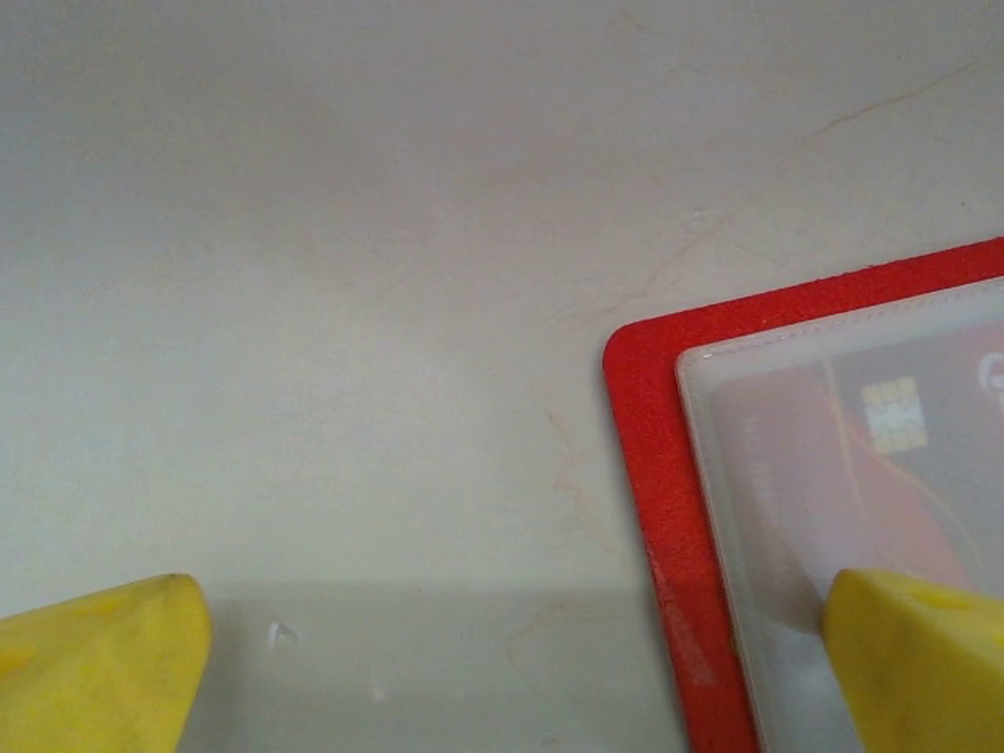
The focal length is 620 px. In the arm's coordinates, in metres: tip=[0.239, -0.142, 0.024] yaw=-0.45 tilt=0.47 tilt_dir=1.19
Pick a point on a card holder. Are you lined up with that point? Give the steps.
Card holder: pixel (651, 502)
Where the gripper would land: (515, 581)
Gap right in the picture ≈ 0.023 m
Gap up in the picture ≈ 0.014 m
Picture right, in the arm's axes = (cos(yaw), sin(yaw)) = (cos(-0.45), sin(-0.45)) = (0.900, -0.435)
Picture up, in the arm's axes = (-sin(yaw), cos(yaw)) = (0.435, 0.900)
Move = gap right × picture right + gap up × picture up = 0.023 × (0.900, -0.435) + 0.014 × (0.435, 0.900) = (0.027, 0.003) m
Goal = tip + move = (0.239, -0.142) + (0.027, 0.003) = (0.266, -0.139) m
Length of the move = √(0.027² + 0.003²) = 0.027 m
Lined up (within 0.02 m)? 0.027 ≥ 0.02, so no
